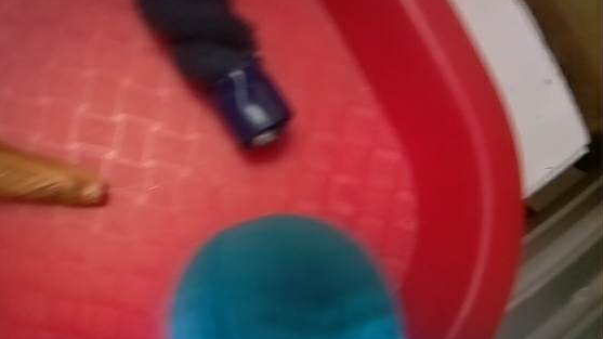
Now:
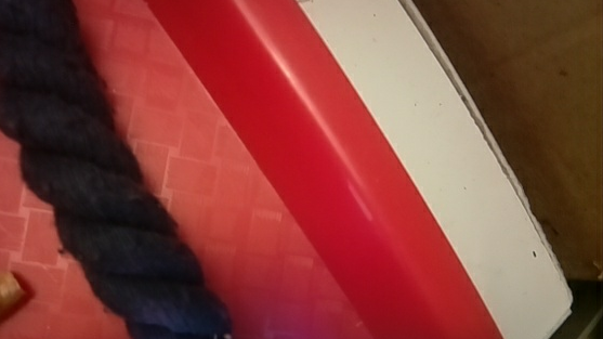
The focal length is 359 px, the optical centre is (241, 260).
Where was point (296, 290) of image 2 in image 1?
[313, 48]
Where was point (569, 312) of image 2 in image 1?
[585, 151]
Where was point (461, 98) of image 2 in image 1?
out of view
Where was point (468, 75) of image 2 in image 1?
out of view
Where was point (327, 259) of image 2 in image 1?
[343, 22]
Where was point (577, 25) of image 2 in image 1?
out of view
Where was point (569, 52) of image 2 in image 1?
out of view
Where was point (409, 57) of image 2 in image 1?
out of view
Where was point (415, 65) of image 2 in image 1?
out of view
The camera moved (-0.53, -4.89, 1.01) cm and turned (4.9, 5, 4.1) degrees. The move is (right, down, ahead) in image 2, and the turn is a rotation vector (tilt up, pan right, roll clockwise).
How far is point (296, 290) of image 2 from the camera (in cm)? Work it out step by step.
Same point in image 1: (313, 48)
Lens distortion: too large to triangulate
Depth ≈ 7.5 cm
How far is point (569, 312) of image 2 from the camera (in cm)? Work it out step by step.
Same point in image 1: (585, 151)
Lens distortion: too large to triangulate
Depth ≈ 10.1 cm
